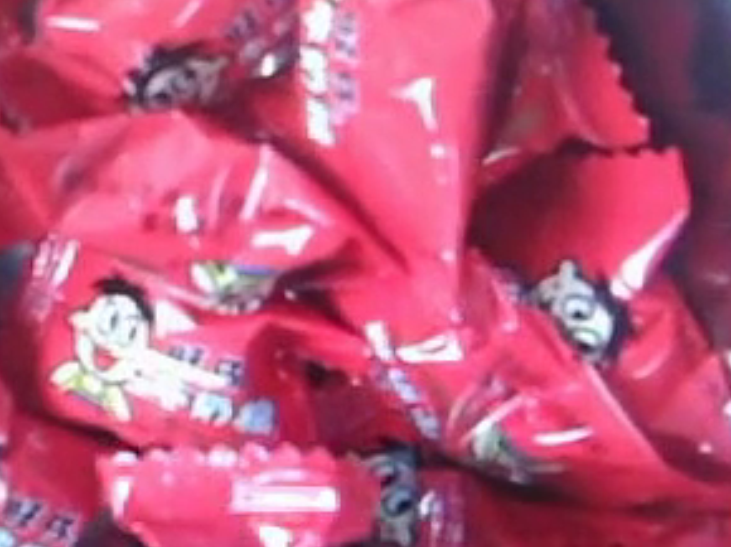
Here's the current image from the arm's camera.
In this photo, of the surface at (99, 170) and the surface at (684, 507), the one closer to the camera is the surface at (99, 170).
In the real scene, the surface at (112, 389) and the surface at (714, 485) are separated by 6 cm, point to point.
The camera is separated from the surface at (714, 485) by 13 cm.
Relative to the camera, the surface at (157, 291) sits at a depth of 13 cm.
